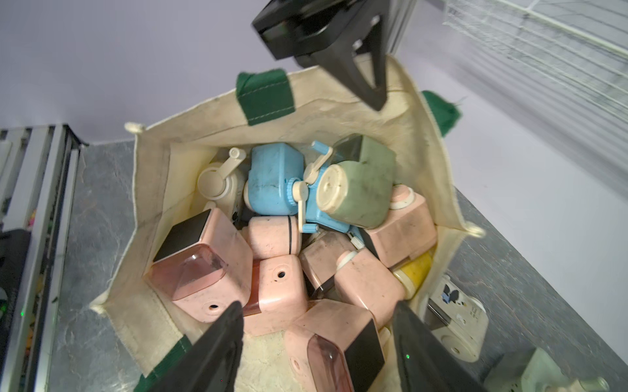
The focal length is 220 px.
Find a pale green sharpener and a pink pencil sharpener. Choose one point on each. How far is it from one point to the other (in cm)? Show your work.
Pale green sharpener: at (354, 192), depth ~ 22.3 cm
Pink pencil sharpener: at (278, 302), depth ~ 22.5 cm
Offset in the image plane ~ 13.1 cm
Depth offset = 22.5 - 22.3 = 0.2 cm
Distance = sqrt(offset in the image plane**2 + depth offset**2) = sqrt(13.1**2 + 0.2**2) = 13.1 cm
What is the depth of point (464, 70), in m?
0.483
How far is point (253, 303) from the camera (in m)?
0.223
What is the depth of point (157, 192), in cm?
16.6
